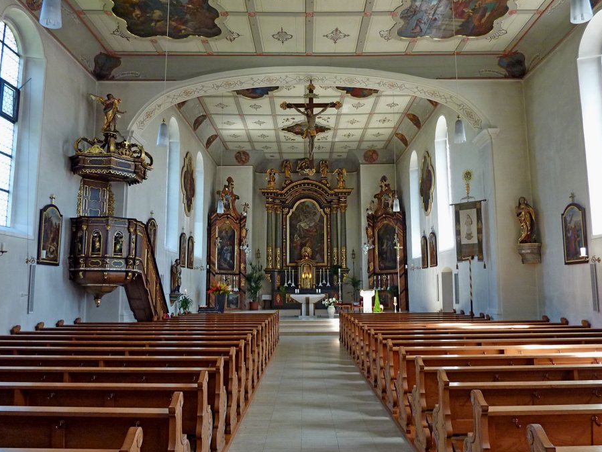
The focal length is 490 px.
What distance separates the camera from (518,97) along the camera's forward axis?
39.6ft

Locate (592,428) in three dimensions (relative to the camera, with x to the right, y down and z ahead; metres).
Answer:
(1.73, 1.20, 2.93)

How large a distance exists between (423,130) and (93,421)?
16574mm

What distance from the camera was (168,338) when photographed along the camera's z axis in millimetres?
6918

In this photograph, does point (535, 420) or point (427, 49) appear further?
point (427, 49)

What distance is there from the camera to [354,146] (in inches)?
876

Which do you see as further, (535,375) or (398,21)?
(398,21)

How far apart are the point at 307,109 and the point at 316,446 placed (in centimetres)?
1083

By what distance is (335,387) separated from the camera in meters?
7.27

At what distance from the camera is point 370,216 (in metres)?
21.9

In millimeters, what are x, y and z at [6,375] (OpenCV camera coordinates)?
(-2503, 1271, 4143)

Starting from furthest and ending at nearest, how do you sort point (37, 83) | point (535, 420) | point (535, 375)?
point (37, 83), point (535, 375), point (535, 420)

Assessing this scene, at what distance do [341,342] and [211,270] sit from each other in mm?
8958

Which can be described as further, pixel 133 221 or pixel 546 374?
pixel 133 221

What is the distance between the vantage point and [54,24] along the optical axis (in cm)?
537

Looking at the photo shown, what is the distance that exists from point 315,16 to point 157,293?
23.2 feet

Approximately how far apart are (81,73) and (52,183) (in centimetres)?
296

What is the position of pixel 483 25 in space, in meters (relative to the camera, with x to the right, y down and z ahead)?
(3.98, -4.36, 10.74)

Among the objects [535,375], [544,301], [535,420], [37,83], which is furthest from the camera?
[544,301]

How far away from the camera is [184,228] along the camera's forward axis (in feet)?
53.9

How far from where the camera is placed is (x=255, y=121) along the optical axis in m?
18.6

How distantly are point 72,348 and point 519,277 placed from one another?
9471mm

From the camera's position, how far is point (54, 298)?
9342 mm
